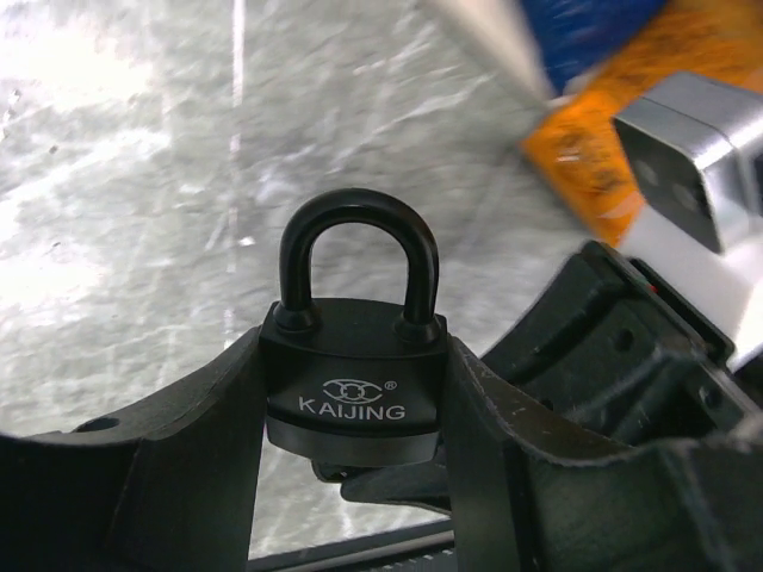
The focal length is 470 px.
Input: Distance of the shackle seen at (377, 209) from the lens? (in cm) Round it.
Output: It's 11 centimeters away.
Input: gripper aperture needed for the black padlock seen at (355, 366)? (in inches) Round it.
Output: I'd say 2 inches.
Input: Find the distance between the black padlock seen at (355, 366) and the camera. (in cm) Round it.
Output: Roughly 12 centimeters.
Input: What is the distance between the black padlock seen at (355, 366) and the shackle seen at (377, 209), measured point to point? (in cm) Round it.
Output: They're about 4 centimeters apart.
